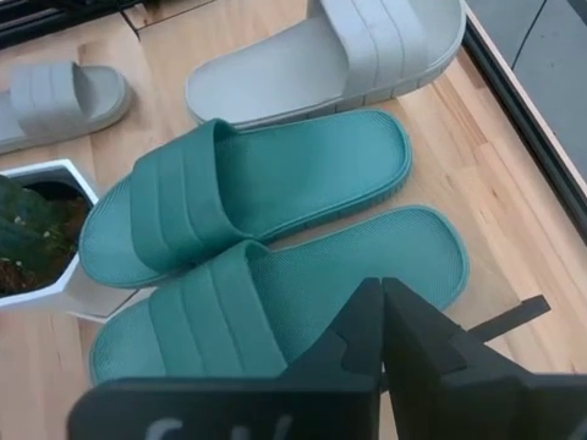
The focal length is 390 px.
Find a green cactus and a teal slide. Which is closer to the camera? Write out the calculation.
Green cactus: pixel (11, 221), depth ≈ 29.8 cm
Teal slide: pixel (225, 324), depth ≈ 23.3 cm
Comparison: 23.3 < 29.8
Closer: teal slide
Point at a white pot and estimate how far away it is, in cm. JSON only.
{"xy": [76, 297], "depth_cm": 34.5}
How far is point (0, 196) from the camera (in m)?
0.296
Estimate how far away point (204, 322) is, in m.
0.237
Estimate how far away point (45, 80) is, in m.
0.500
